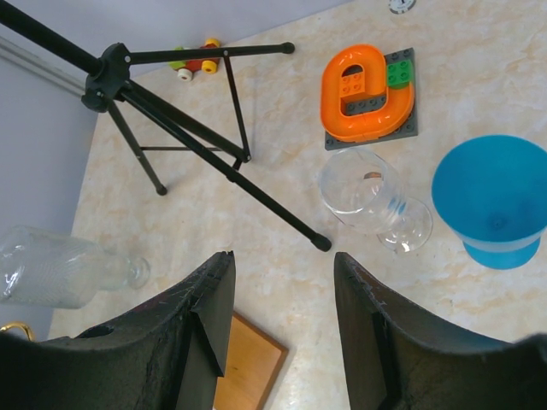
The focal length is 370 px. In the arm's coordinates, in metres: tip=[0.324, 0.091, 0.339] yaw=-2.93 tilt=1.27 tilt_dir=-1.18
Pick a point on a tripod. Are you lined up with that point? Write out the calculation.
Tripod: pixel (111, 87)
Spot straight below the gripper: (431, 312)
Offset right in the picture ≈ -0.230 m
Offset up in the picture ≈ 0.208 m
Picture right, in the arm's axes = (cos(yaw), sin(yaw)) = (cos(-2.93), sin(-2.93)) = (-0.978, -0.210)
Picture up, in the arm's axes = (-sin(yaw), cos(yaw)) = (0.210, -0.978)
Move = offset right × picture right + offset up × picture up = -0.230 × (-0.978, -0.210) + 0.208 × (0.210, -0.978) = (0.269, -0.155) m
Goal = tip + move = (0.324, 0.091) + (0.269, -0.155) = (0.593, -0.064) m
Length of the move = √(0.269² + (-0.155)²) = 0.310 m
Lined up (within 0.02 m)? 0.310 ≥ 0.02, so no
